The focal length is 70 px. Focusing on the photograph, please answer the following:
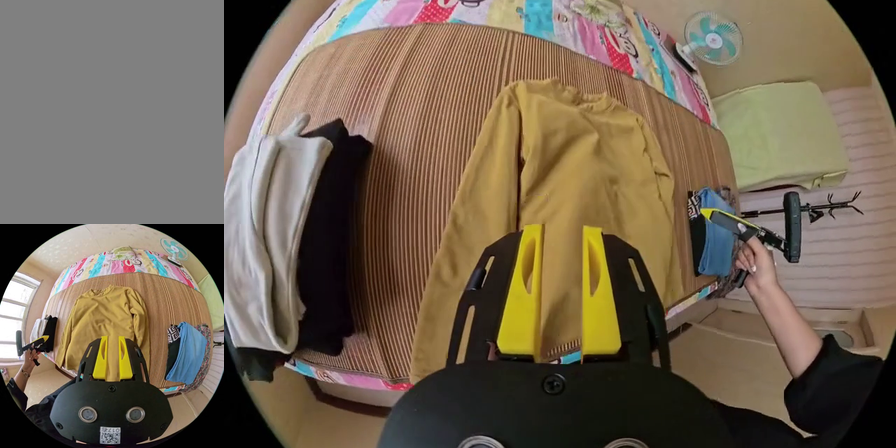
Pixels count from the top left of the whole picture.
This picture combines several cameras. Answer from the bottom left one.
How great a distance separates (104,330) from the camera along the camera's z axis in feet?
1.21

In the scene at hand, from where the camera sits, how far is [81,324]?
40.7 centimetres

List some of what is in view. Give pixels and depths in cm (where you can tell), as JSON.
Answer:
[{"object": "brown long sleeve", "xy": [105, 316], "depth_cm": 37.4}, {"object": "small fan", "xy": [174, 248]}]

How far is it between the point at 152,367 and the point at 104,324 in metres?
0.36

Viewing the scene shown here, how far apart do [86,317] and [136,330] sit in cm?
32.0

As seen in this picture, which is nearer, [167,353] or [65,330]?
[167,353]

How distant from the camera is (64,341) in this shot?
44.6cm

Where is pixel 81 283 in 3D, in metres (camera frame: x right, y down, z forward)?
(-0.287, -0.526, 0.465)

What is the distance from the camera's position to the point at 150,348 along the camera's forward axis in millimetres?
308

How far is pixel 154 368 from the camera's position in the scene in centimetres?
29.3

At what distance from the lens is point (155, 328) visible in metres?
0.30

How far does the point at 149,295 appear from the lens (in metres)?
0.32

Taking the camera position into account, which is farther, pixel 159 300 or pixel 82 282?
pixel 82 282

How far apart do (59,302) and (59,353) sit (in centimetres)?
56.6

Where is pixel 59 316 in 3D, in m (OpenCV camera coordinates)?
(-0.522, -0.220, 0.513)

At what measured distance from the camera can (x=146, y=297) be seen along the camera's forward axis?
1.058 ft

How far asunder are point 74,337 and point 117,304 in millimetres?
343
